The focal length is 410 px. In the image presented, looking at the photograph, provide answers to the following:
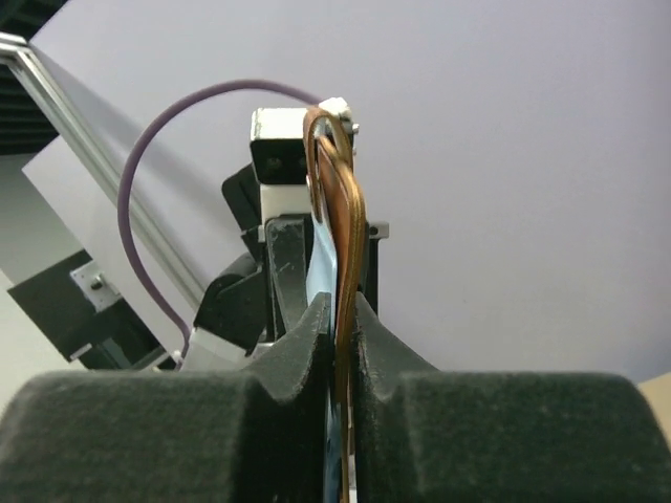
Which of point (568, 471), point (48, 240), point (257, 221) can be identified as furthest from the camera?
point (48, 240)

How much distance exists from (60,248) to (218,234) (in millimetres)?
2762

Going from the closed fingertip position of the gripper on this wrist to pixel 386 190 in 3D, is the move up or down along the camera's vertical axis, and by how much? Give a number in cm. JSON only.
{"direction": "up", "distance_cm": 11.6}

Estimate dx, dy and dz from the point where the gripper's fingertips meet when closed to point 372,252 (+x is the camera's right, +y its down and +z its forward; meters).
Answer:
(0.021, -0.019, 0.119)

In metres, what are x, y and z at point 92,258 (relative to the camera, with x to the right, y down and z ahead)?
(-0.599, 0.003, 0.978)

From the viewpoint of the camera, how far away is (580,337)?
63.6 cm

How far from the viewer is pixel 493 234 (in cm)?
61.3

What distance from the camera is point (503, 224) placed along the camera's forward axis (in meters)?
0.61

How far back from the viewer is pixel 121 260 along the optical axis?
94.1cm

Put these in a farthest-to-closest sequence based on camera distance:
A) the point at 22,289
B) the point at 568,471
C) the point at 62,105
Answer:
the point at 22,289, the point at 62,105, the point at 568,471

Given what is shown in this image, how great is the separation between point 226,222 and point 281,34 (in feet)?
0.96

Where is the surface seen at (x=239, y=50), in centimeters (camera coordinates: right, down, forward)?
(-14.6, -29.3, 58.0)

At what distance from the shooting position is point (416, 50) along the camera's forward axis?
54.6 centimetres

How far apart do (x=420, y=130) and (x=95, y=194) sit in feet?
2.35

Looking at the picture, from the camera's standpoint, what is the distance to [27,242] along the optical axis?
269.3 centimetres

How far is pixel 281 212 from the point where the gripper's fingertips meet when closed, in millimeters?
125

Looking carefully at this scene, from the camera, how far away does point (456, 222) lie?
2.023ft

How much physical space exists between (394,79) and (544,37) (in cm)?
19.5

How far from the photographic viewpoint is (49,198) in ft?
3.08

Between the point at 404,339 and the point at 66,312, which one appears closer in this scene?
the point at 404,339

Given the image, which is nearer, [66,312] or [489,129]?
[489,129]

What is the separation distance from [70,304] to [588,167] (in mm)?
1132

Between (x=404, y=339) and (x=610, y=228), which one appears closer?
(x=610, y=228)

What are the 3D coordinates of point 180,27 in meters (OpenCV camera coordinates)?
(-0.231, -0.328, 0.582)

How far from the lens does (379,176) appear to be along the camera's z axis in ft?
2.01

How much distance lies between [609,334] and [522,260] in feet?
0.59

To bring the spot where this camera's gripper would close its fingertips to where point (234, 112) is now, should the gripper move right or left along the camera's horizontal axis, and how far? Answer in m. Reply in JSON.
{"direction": "left", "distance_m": 0.159}
